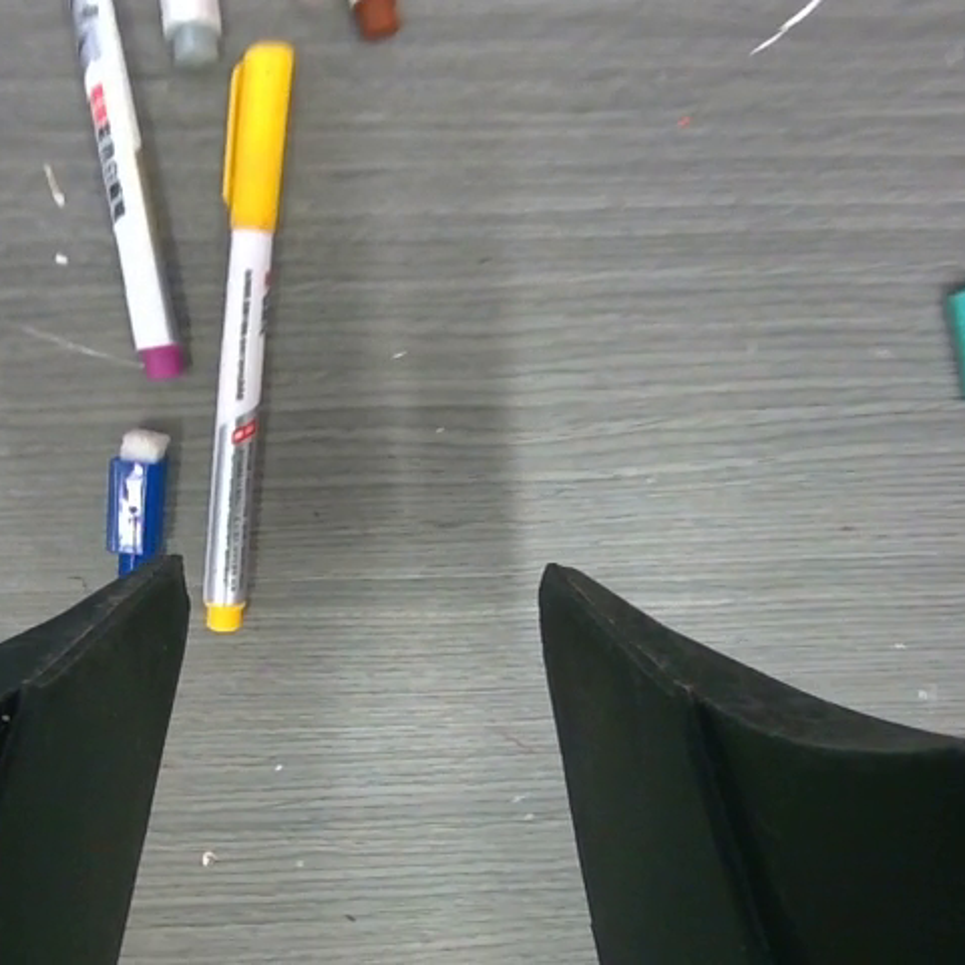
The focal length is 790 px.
> Which way, and how far, should the hand shift sideways to be centered on the yellow plastic cap at pixel [222, 618]? (in cm)
3.6 to the left
> How deep is the yellow plastic cap at pixel [222, 618] relative to the fingertips, in the gripper's pointing direction? (in cm) Leave out the unit.
1.9
> Exercise: find the lateral displacement from the fingertips to the small yellow pen cap at pixel [262, 75]. (in cm)
2.3 to the left
